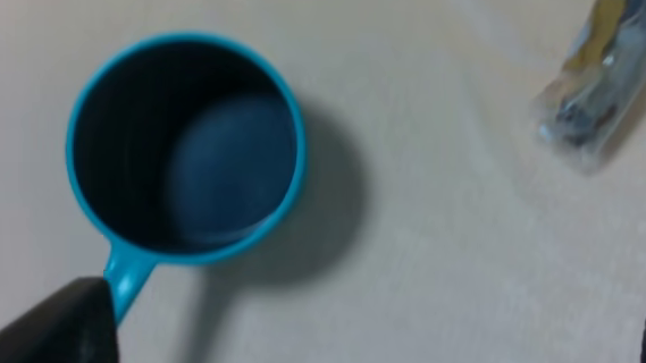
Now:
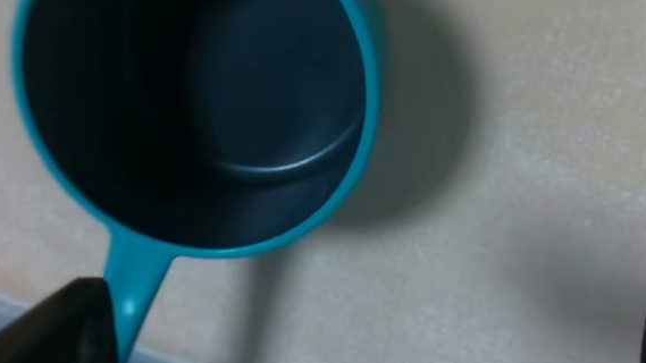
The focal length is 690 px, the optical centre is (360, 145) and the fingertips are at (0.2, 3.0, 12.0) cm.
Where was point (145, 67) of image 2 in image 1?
[140, 158]
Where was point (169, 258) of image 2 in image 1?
[152, 263]
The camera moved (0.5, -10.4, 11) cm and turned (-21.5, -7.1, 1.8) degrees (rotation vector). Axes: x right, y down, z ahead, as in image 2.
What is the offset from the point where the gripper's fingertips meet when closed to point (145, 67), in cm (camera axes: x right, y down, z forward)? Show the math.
Same point in image 1: (140, 158)
Lens distortion: small
Without the rotation = (140, 158) rotated by (21.5, 7.1, -1.8) degrees = (217, -102)
Parallax in y = -102 - 67 = -169 px
Pixels from centre = -102 - 145 = -247 px
Depth = (focal length * move down - pixels from centre * move ahead) / parallax = (690 * (-10.4) - (-247) * 11) / (-169) = (-7176 - (-2717)) / (-169) = -4459 / (-169) = 26.4 cm
Right of the camera: about -8.1 cm
Down from the camera: about -2.9 cm
Offset = (right, down, depth) - fingertips = (-8.1, -2.9, 26.4) - (0.2, 3.0, 12.0) = (-8.3, -5.9, 14.4) cm
Would closing now pinch that exact spot? no
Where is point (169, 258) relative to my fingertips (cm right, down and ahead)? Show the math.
Same point in image 1: (152, 263)
Lens distortion: small
Without the rotation = (152, 263) rotated by (21.5, 7.1, -1.8) degrees = (242, 6)
Parallax in y = 6 - 258 = -252 px
Pixels from centre = 6 - 145 = -139 px
Depth = (focal length * move down - pixels from centre * move ahead) / parallax = (690 * (-10.4) - (-139) * 11) / (-252) = (-7176 - (-1529)) / (-252) = -5647 / (-252) = 22.4 cm
Right of the camera = (x - centre x) * depth / focal length = (169 - 360) * 22.4 / 690 = -6.2 cm
Down from the camera = (y - centre y) * depth / focal length = (258 - 145) * 22.4 / 690 = 3.7 cm
Offset = (right, down, depth) - fingertips = (-6.2, 3.7, 22.4) - (0.2, 3.0, 12.0) = (-6.4, 0.7, 10.4) cm
Would closing now pinch that exact spot? no
